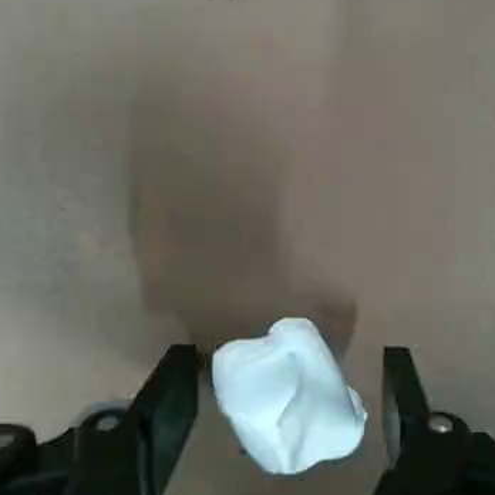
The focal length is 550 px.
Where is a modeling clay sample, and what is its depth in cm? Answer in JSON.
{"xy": [289, 394], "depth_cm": 13.8}
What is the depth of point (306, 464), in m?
0.141
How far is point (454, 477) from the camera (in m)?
0.085
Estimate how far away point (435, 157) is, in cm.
14.6
